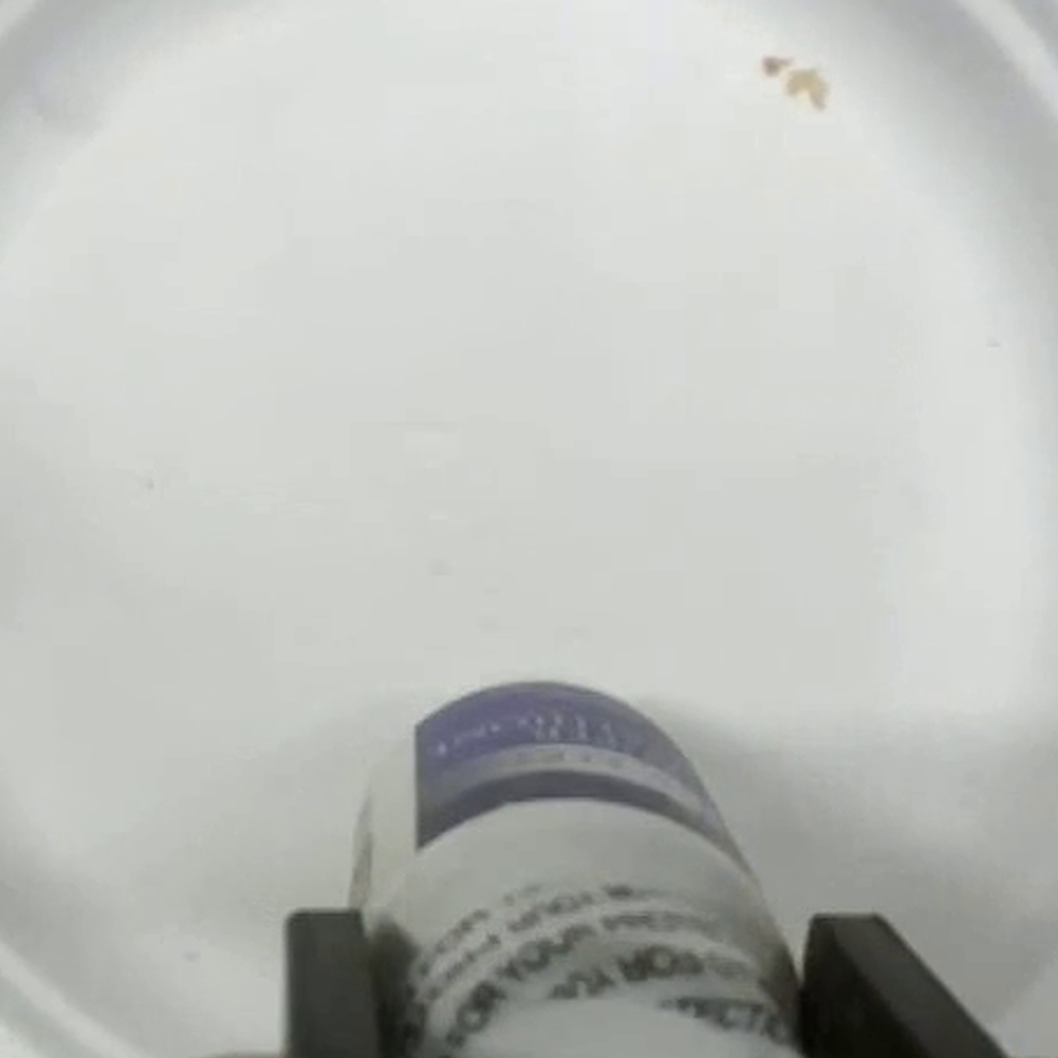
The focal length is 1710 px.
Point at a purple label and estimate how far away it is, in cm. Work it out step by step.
Location: (527, 737)
Edge pixels: (417, 762), (696, 773)
Apparent span = sqrt((696 - 417)^2 + (773 - 762)^2) = 279 px
Actual span: about 3.1 cm
Depth = focal length * actual span / apparent span = 1710 * 3.1 / 279 = 19.0 cm
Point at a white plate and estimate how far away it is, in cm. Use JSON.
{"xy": [374, 325], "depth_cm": 23.5}
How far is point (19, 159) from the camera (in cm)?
23.2
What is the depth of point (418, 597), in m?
0.24
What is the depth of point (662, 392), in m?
0.23
